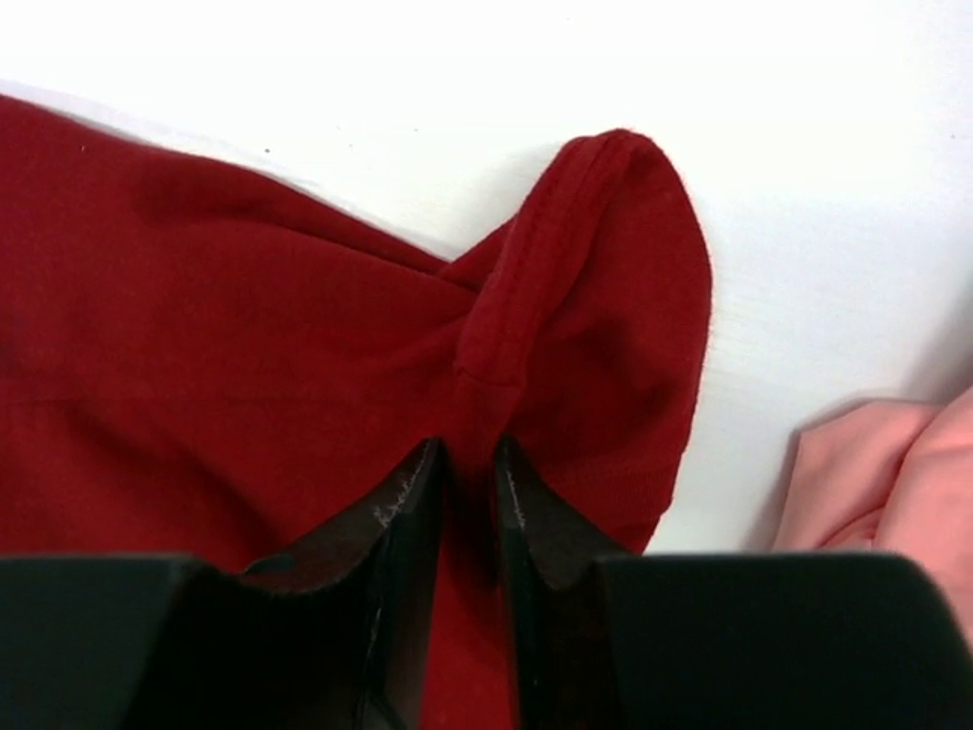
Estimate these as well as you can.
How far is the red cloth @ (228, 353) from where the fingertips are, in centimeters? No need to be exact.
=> Around 7 centimeters.
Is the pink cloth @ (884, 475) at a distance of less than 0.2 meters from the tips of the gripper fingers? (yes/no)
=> Yes.
